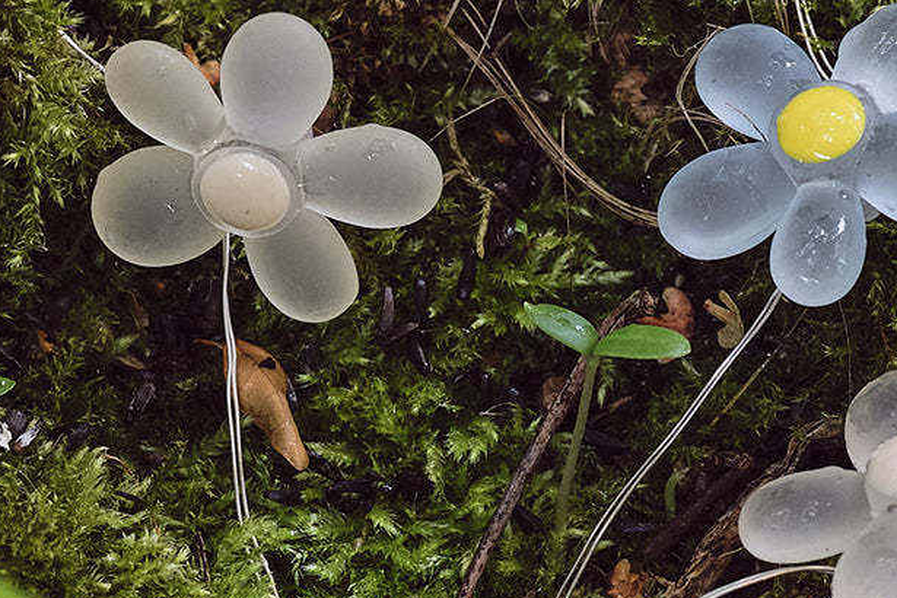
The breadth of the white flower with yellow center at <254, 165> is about 32 mm.
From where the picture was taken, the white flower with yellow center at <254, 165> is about 199 mm away.
